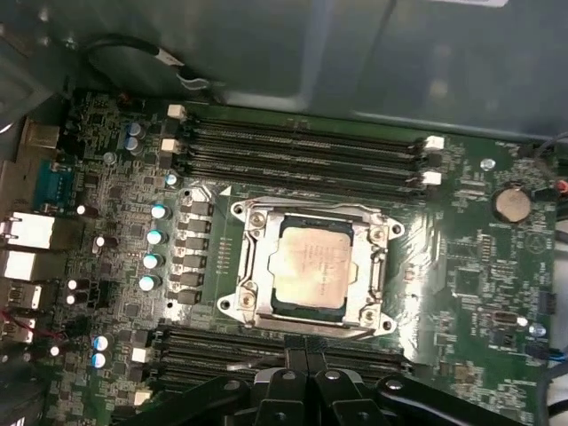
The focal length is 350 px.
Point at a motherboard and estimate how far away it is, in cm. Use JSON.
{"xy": [235, 228], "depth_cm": 21.0}
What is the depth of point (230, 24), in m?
0.143
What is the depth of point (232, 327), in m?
0.204
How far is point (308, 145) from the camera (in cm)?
21.3
